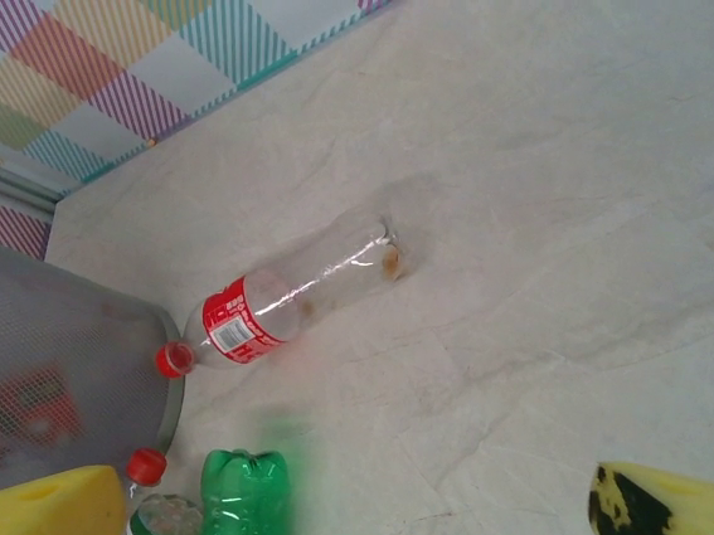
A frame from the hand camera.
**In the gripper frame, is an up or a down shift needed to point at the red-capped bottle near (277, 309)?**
Down

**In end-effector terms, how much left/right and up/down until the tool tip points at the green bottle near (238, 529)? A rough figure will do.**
Left 7 centimeters, then down 20 centimeters

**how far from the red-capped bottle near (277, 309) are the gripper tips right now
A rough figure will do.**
27 centimeters

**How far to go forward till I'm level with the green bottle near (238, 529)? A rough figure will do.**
15 centimeters

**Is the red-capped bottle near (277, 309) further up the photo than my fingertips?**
Yes

